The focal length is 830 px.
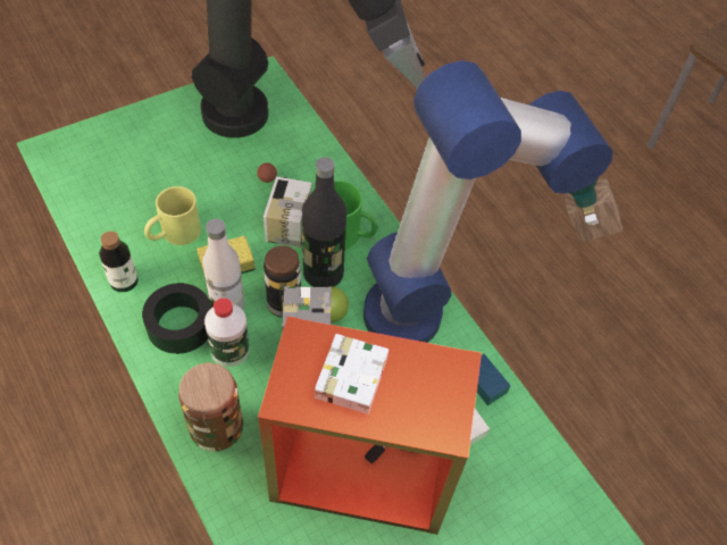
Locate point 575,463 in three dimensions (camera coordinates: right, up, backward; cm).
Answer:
(35.1, -31.7, -136.7)

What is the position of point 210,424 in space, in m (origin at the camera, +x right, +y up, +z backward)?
(-0.229, -0.228, -1.260)

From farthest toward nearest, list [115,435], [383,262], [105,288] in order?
1. [115,435]
2. [105,288]
3. [383,262]

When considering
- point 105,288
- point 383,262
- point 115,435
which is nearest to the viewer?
point 383,262

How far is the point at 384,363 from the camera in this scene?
1.084m

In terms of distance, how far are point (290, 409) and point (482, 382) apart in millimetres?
460

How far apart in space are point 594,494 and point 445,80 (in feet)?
2.334

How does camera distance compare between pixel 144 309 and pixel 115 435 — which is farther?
pixel 115 435

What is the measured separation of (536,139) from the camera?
3.844ft

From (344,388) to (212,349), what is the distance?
0.426 m

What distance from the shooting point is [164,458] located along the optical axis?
7.347 ft

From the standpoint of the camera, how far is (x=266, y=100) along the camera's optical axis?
176.0cm

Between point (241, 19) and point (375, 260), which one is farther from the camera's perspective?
point (241, 19)

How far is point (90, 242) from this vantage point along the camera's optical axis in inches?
61.96

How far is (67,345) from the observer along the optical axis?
7.929 feet

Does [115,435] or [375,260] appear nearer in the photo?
[375,260]

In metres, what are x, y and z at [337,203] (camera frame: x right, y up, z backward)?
(-0.042, 0.113, -1.377)

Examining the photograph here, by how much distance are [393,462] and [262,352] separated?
11.95 inches

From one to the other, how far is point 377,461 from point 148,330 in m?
0.446

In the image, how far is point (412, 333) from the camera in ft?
4.771

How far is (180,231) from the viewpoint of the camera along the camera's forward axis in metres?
1.544

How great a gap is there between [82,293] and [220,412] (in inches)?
56.09

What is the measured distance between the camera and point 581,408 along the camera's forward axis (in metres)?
2.377
